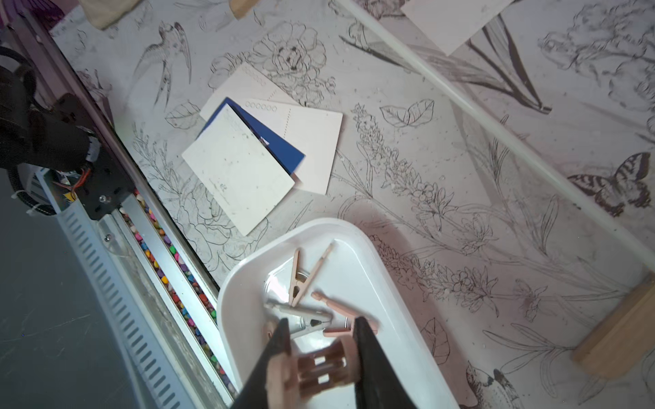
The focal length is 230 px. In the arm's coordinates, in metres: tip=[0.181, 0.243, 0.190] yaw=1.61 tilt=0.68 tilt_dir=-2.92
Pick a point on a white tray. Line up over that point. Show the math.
White tray: at (234, 301)
Where the gripper would land: (323, 331)
Offset right in the image ~ -0.110 m
Offset up in the image ~ -0.016 m, ignoring height (the point only appears above the landing spot because of the viewpoint)
Image right, in the arm's axes = (cos(yaw), sin(yaw)) = (cos(1.61), sin(1.61)) = (-0.039, 0.999)
Image up, in the arm's axes = (-sin(yaw), cos(yaw)) = (-0.999, -0.039)
Move = offset right * image right + offset up * image up = -0.110 * (-0.039, 0.999) + (-0.016) * (-0.999, -0.039) = (0.020, -0.109) m
New position = tip + move = (0.181, 0.243) + (0.020, -0.109) = (0.201, 0.134) m
Length of the move = sqrt(0.020**2 + (-0.109)**2) = 0.111 m
Lined up to begin with (within 0.02 m)? 0.111 >= 0.02, so no
